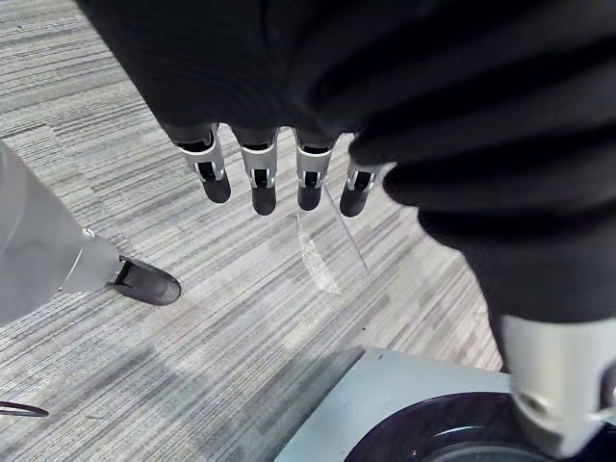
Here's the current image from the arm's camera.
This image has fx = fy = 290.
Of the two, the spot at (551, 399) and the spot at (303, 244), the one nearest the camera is the spot at (551, 399).
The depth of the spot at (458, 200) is 6.1 cm.
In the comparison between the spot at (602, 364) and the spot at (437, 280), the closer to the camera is the spot at (602, 364).
